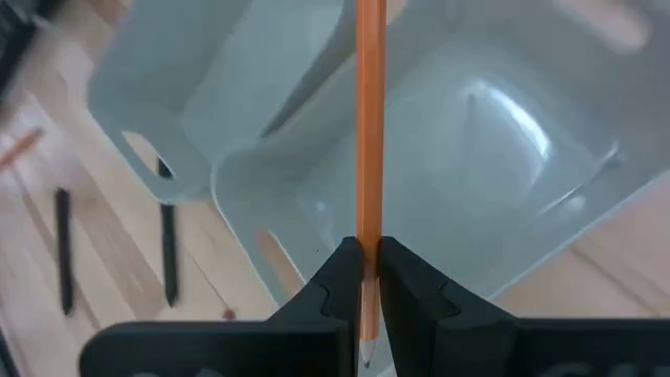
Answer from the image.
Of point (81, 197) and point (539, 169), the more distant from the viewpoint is point (81, 197).
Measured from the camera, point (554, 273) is 7.5 inches away.
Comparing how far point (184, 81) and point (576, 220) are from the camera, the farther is point (184, 81).
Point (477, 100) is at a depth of 8.5 inches.
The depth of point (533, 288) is 7.7 inches.
